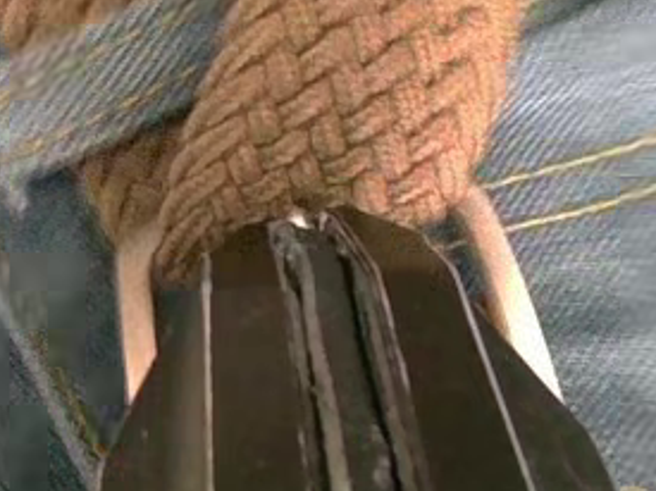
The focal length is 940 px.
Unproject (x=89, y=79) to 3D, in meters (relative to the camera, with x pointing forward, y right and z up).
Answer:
(0.102, -0.027, 0.019)

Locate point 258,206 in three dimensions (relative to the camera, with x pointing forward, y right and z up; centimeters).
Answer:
(8.8, -0.7, 0.4)

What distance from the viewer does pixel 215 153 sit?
0.090 metres

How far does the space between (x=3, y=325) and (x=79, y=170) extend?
2.0 centimetres

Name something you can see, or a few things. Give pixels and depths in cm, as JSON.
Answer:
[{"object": "buckle", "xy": [497, 291], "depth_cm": 9.3}]

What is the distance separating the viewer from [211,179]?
0.090m

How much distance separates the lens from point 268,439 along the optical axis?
6.1 cm

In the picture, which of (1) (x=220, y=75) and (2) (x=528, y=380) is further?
(1) (x=220, y=75)

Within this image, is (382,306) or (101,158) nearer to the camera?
(382,306)

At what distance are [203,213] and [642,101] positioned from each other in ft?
0.185

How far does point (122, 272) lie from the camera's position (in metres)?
0.093

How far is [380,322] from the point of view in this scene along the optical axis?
7.0cm

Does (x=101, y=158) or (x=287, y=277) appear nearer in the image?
(x=287, y=277)

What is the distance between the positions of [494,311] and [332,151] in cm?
2.3

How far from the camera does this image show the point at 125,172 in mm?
103

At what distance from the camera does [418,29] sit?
3.52 inches

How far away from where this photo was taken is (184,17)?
0.102 metres

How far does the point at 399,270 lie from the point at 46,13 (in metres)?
0.056
